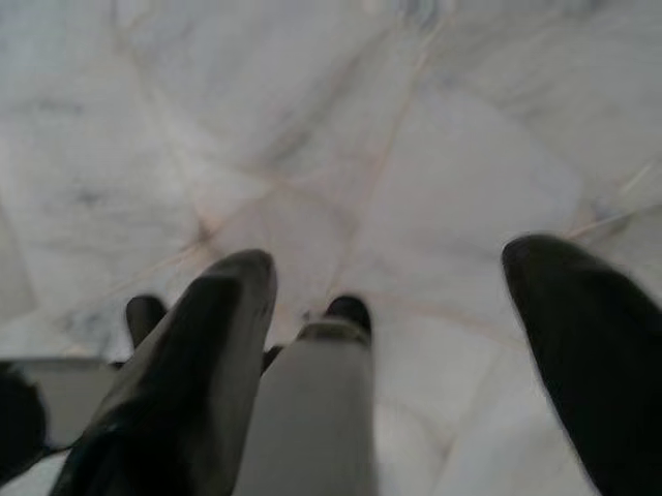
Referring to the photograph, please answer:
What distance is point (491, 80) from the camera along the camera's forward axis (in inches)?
24.65

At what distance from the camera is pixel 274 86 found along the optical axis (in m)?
0.664

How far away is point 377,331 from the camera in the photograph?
2.090 ft

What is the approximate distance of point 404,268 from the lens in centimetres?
63.4

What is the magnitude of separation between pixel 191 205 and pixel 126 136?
0.535ft

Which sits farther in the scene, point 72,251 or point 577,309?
point 72,251

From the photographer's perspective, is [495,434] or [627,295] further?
[495,434]

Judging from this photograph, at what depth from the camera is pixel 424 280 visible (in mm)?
631

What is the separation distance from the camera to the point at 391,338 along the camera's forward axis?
0.635m

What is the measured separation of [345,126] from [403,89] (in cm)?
10.5

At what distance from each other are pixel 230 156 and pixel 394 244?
29.6 centimetres

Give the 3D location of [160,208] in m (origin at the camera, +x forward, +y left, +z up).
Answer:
(0.680, 0.274, 0.057)

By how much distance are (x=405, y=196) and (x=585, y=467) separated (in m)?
0.578

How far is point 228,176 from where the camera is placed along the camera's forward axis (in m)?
0.670

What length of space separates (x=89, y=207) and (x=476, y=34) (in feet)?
2.217

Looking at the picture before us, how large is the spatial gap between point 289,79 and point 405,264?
34.4cm

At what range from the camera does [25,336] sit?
0.700m

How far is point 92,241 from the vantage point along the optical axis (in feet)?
2.266

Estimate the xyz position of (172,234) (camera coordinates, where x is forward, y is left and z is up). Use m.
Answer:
(0.676, 0.254, 0.015)

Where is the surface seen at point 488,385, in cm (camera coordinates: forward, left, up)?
(62.0, -23.8, -21.3)

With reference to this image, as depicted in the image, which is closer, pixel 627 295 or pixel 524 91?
pixel 627 295
